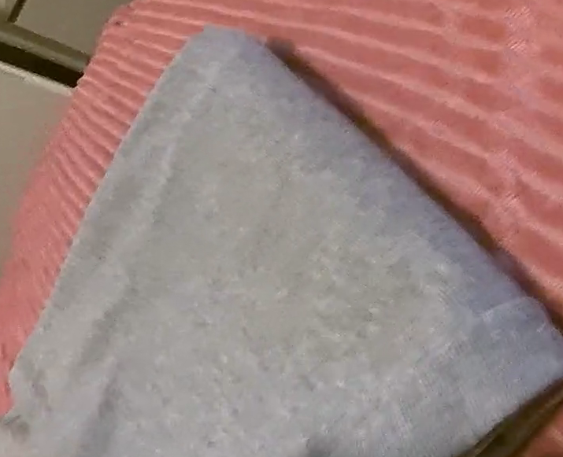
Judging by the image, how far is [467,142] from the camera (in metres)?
0.211

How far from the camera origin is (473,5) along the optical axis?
226 mm

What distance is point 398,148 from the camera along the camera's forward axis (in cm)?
23.7

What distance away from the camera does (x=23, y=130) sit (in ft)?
5.983

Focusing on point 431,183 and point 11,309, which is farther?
point 11,309

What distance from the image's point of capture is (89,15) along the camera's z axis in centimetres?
129.8

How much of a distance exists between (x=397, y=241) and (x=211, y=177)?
11.8cm

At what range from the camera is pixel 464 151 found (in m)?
0.211

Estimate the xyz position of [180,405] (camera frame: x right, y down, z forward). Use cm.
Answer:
(-4.9, 8.4, 27.1)

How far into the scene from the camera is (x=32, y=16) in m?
1.235

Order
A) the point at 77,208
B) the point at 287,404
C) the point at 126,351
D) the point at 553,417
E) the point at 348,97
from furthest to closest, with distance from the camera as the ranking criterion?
the point at 77,208 → the point at 126,351 → the point at 348,97 → the point at 287,404 → the point at 553,417

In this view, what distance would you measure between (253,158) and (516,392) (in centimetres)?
16.3

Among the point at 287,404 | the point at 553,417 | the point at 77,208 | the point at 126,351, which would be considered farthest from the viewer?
the point at 77,208

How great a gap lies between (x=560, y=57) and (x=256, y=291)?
0.509 ft

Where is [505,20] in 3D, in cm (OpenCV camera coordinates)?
(8.6, -8.5, 21.2)

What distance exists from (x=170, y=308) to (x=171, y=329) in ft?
0.036

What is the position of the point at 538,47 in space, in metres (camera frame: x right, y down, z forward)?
(0.093, -0.070, 0.196)

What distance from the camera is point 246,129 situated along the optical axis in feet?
0.909

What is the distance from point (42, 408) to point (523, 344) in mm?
332

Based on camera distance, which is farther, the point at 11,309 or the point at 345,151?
the point at 11,309

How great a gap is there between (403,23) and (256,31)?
11.6 cm

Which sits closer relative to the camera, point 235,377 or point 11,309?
point 235,377

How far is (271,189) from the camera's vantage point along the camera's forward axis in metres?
0.258
